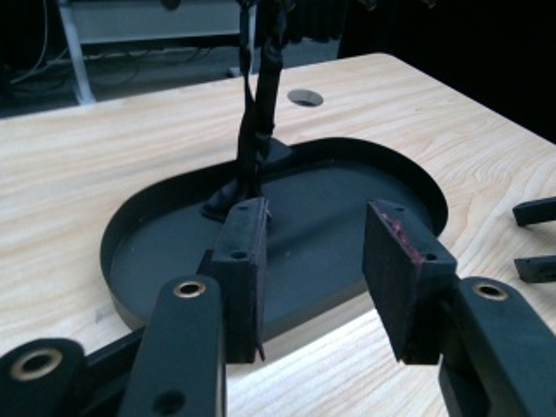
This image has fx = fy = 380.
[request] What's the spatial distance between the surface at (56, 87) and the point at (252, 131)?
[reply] 1.736 m
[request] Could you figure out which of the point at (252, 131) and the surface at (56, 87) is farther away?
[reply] the surface at (56, 87)
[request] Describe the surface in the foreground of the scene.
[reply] It is a light wood-grain tabletop with a round hole in it.
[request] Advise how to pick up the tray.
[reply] Grip it firmly by its raised rim and keep it level as you lift, after making sure nothing is in the way.
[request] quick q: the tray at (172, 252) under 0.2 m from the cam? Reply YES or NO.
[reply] NO
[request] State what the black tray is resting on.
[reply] The wood-grain tabletop
